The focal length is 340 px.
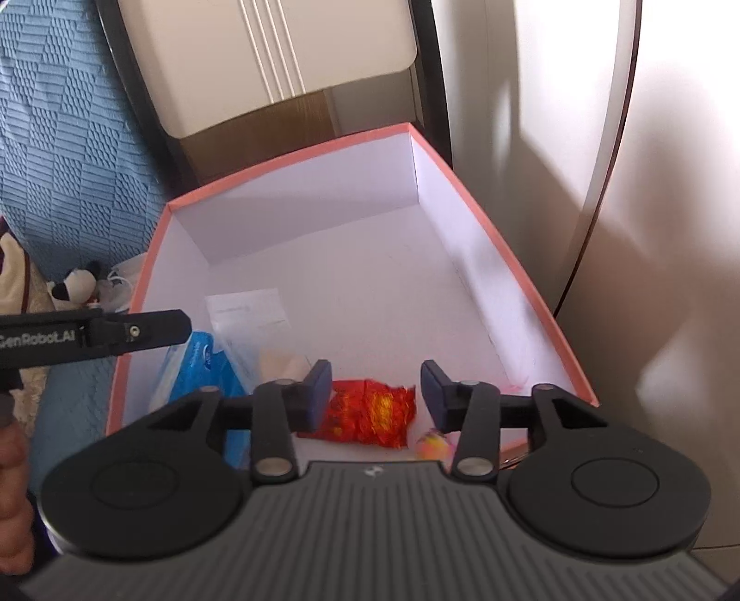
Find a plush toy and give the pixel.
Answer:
(77,284)

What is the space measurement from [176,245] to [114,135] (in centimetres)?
16.0

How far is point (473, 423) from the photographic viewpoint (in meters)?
0.072

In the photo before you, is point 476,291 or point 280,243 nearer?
point 476,291

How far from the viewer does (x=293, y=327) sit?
33.9 centimetres

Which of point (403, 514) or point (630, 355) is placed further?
point (630, 355)

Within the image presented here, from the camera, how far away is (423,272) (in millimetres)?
356

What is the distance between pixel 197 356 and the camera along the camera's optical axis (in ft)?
0.760

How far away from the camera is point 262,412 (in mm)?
75

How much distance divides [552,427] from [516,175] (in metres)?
0.453

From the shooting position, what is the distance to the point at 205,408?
0.074 m

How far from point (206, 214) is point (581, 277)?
43.0 cm

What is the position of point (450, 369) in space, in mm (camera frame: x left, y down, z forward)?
(-61, 71, 285)

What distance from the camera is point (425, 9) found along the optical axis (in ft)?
0.842

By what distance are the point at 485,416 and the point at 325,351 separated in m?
0.255

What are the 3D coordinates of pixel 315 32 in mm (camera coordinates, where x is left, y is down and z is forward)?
(64, -251, 265)

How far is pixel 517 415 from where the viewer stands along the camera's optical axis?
8.4 centimetres

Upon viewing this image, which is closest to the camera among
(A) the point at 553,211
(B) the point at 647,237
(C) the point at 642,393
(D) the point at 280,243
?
(B) the point at 647,237
